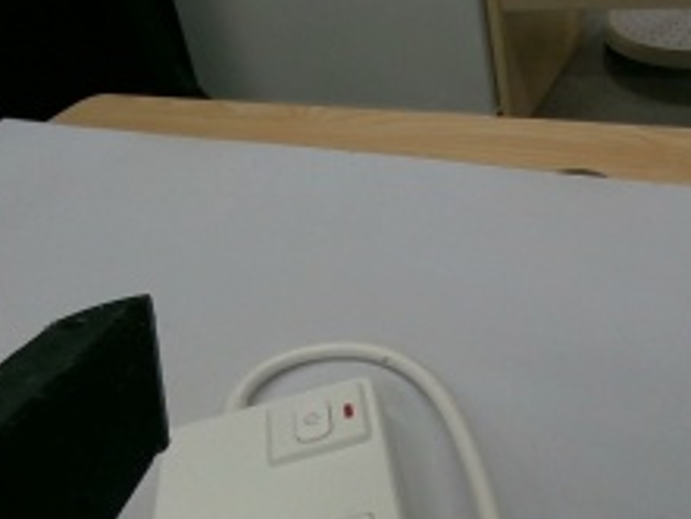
[request] Pick the farther one: the spot at pixel [536, 417] or the spot at pixel [558, 35].
[reply] the spot at pixel [558, 35]
[request] Is the spot at pixel [361, 79] less than 200 cm out from the lens?
[reply] yes
[request] Depth of the spot at pixel [479, 139] from the viewer?
[reply] 47.4 cm
[request] Depth order question: does the spot at pixel [189, 495] come after the spot at pixel [101, 201] going away from the camera?
[reply] no
[request] Estimate how far from the lens the spot at pixel [267, 370] is.
[reply] 31.6 cm
